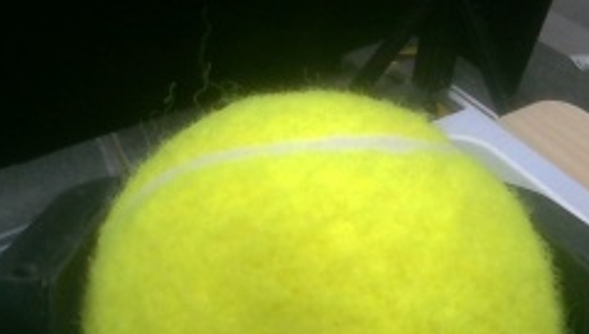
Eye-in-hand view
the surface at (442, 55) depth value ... 144.3 cm
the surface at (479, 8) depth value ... 133.8 cm
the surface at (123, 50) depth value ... 103.3 cm
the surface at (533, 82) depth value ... 160.9 cm
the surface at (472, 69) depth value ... 160.1 cm
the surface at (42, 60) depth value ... 96.4 cm
